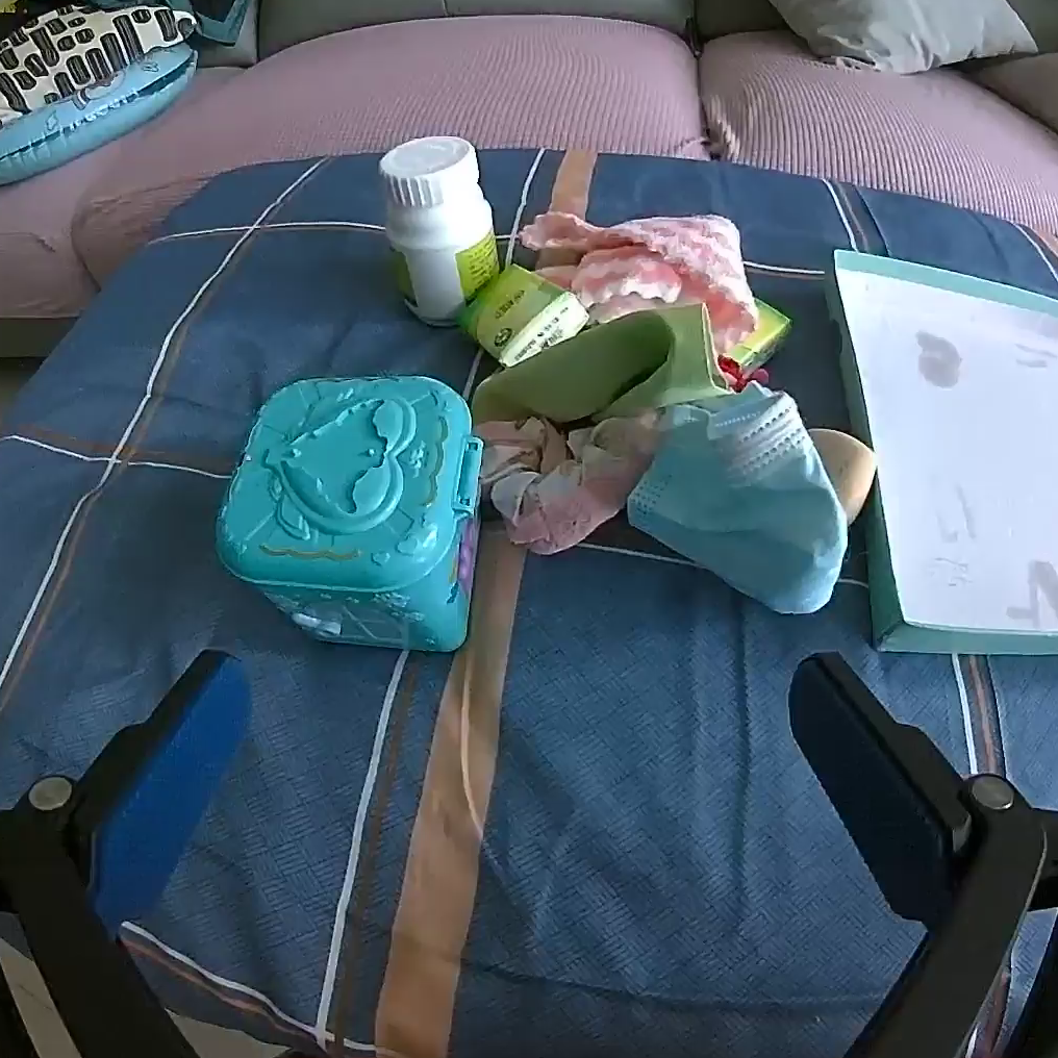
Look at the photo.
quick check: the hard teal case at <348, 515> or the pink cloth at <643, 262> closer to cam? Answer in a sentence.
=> The hard teal case at <348, 515> and the pink cloth at <643, 262> differ in depth, and the closer of them is the hard teal case.
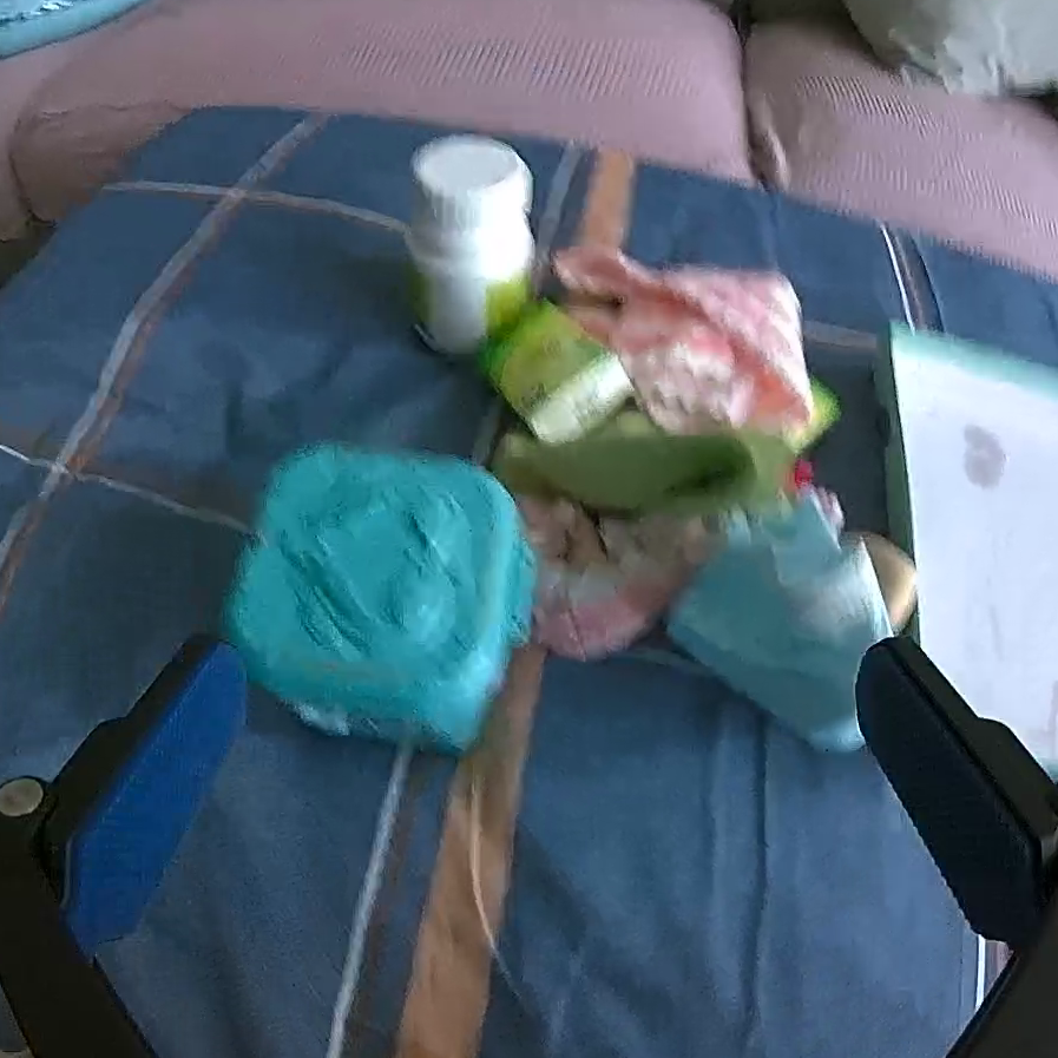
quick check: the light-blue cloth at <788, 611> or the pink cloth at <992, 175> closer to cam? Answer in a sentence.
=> The light-blue cloth at <788, 611> and the pink cloth at <992, 175> differ in depth, and the closer of them is the light-blue cloth.
